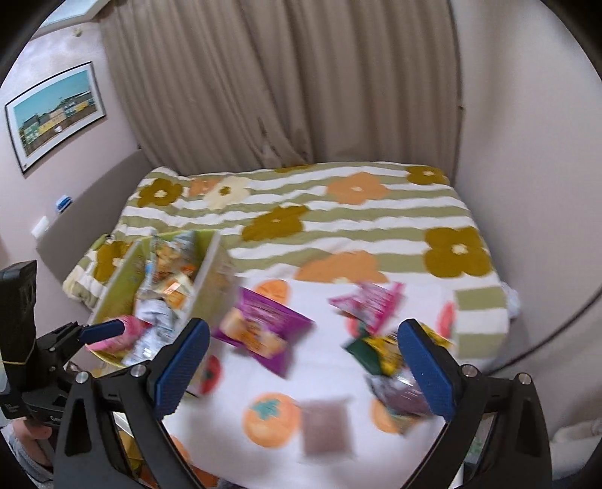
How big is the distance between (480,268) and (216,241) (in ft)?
2.345

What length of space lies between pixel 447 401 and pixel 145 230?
1.216 metres

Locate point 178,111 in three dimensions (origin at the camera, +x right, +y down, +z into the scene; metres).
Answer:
(-0.781, -0.929, 1.104)

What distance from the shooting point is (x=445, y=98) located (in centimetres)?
83.6

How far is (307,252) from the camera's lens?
29.18 inches

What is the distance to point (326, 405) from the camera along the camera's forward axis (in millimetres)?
281

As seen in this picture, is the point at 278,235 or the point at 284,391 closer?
the point at 284,391

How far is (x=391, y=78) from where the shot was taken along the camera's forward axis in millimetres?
873

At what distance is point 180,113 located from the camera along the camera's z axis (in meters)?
1.117

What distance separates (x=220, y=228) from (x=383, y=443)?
36.23 inches

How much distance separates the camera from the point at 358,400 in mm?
278

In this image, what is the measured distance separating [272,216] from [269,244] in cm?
16.5

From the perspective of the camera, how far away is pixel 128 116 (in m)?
1.025

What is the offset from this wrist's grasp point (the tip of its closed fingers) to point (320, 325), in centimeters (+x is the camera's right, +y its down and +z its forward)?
(3.2, 8.1, 24.7)

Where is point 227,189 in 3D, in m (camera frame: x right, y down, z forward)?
(-0.379, -0.349, 1.118)

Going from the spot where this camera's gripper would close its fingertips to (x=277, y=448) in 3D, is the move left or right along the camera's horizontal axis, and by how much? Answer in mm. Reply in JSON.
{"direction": "left", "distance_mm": 34}

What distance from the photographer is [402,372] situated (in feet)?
0.780

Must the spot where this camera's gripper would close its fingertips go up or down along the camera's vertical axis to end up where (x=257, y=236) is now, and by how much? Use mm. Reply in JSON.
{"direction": "up", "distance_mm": 113}

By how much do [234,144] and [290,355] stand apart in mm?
1337

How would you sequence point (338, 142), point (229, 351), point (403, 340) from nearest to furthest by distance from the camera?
point (403, 340) → point (229, 351) → point (338, 142)

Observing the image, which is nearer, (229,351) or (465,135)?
(229,351)

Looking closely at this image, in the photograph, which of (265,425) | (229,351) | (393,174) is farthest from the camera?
(393,174)

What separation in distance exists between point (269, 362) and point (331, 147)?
1.210 m

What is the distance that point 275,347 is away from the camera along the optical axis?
0.304 meters

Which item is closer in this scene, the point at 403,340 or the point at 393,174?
the point at 403,340

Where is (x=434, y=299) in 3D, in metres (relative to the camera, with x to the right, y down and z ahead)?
(0.243, 0.078, 0.364)

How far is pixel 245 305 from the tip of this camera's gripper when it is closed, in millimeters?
221
